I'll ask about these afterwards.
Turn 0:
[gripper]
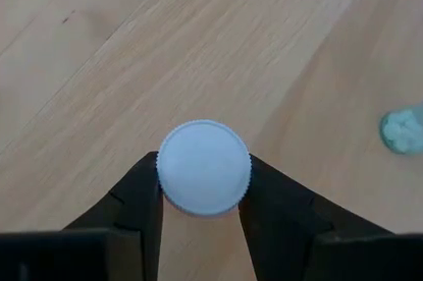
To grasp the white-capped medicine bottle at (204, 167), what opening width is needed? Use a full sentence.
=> A gripper closing on the white-capped medicine bottle at (204, 167) needs an opening of about 2.6 centimeters.
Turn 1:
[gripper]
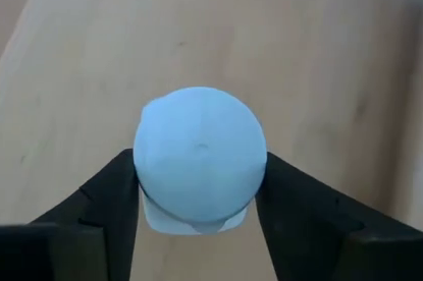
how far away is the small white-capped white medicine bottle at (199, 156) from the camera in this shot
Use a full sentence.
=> The distance from the camera to the small white-capped white medicine bottle at (199, 156) is 9.1 centimeters.
